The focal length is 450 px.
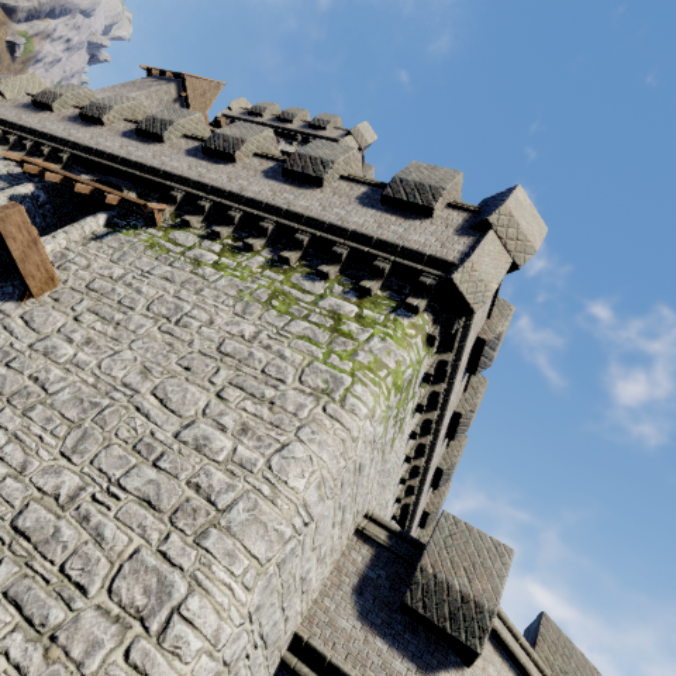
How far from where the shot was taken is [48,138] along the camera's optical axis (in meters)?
13.9

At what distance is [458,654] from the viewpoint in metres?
8.03

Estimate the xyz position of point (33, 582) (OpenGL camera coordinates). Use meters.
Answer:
(-3.38, -2.68, -5.00)

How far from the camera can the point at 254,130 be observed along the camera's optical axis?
518 inches

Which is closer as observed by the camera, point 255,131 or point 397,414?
point 397,414

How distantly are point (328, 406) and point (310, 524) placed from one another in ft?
5.40

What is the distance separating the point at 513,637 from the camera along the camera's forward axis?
29.7 ft

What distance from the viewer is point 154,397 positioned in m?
6.91

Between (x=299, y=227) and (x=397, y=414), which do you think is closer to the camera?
(x=397, y=414)

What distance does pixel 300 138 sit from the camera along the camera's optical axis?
89.6 ft

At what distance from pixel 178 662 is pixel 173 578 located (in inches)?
30.0

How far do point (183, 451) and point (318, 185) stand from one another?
779 cm

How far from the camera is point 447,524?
8.83m

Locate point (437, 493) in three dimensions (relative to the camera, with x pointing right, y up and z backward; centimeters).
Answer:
(383, -601, -1837)

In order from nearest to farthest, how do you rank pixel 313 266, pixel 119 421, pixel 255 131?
pixel 119 421 < pixel 313 266 < pixel 255 131

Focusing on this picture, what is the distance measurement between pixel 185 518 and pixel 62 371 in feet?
11.6

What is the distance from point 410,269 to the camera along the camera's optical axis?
9.10 meters

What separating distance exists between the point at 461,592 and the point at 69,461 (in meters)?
6.57

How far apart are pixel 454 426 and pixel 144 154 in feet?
40.9

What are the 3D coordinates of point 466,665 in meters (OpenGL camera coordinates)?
(2.13, -5.46, -8.11)

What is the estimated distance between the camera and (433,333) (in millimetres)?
8734

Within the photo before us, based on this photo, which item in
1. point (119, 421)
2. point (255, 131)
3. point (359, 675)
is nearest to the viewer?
point (119, 421)

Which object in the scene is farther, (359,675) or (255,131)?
(255,131)
